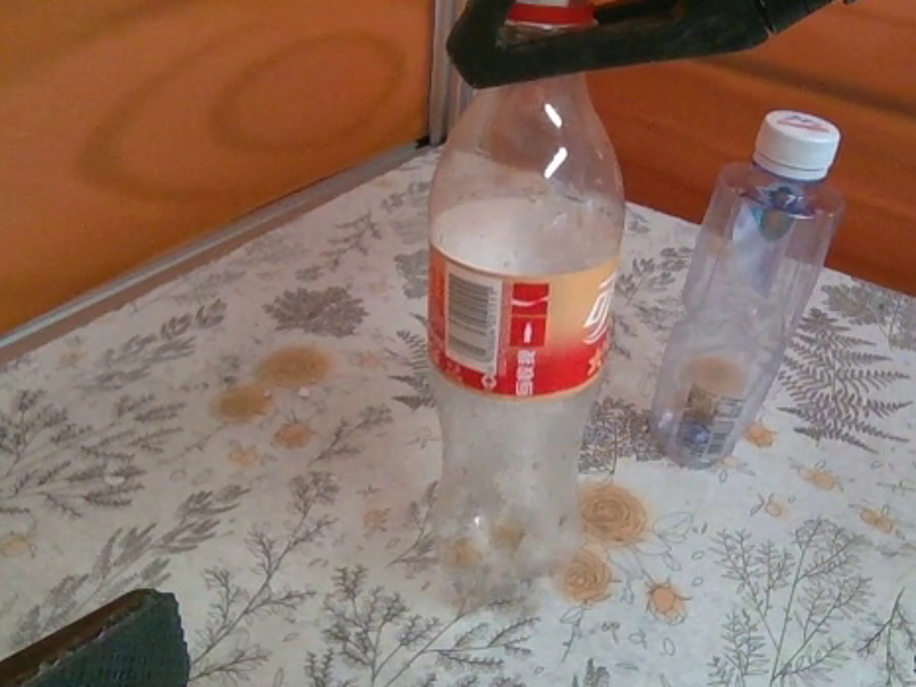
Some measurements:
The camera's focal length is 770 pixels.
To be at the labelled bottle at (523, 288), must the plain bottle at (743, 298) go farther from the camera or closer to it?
closer
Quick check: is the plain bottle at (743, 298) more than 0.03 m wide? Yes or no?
yes
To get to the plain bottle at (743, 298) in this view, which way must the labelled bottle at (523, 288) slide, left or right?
right
